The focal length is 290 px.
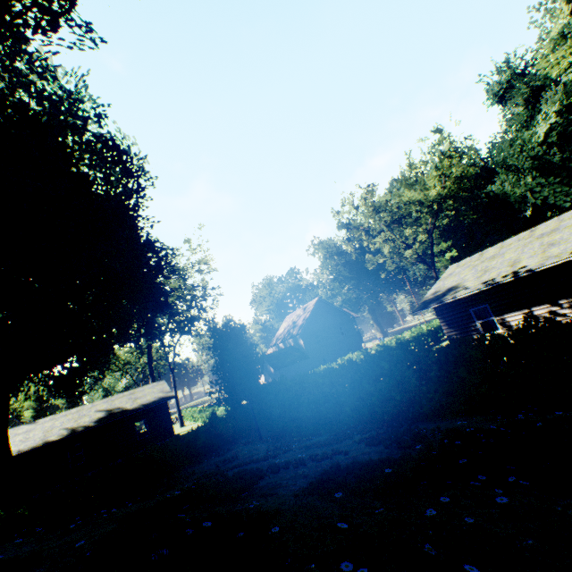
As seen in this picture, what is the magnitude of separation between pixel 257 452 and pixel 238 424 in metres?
5.90

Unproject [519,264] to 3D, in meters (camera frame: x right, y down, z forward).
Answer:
(11.46, -1.07, 14.02)

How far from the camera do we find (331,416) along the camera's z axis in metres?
12.8

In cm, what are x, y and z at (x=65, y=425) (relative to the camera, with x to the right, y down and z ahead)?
(-1919, 1218, 2491)

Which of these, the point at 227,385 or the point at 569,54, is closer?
the point at 227,385

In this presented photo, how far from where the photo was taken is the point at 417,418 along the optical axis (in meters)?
8.83

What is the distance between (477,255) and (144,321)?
26.3 m

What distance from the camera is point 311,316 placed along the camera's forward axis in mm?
43031

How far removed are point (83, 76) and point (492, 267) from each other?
25392 millimetres

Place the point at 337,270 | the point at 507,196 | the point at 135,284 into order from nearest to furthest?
1. the point at 135,284
2. the point at 507,196
3. the point at 337,270

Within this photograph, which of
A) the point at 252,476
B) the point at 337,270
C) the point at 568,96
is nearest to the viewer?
the point at 252,476

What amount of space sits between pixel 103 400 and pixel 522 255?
36.9 meters

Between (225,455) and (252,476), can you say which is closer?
(252,476)

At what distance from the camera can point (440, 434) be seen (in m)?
5.30

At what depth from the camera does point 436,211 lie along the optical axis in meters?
35.2

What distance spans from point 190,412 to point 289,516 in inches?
1902

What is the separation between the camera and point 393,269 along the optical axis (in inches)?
1452

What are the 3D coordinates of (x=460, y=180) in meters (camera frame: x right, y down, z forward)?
(21.55, -12.95, 35.28)

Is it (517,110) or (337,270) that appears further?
(337,270)

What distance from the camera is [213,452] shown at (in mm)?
20188

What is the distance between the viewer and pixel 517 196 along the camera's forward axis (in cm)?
4953

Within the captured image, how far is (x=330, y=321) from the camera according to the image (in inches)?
1743

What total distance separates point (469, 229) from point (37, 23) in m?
71.3
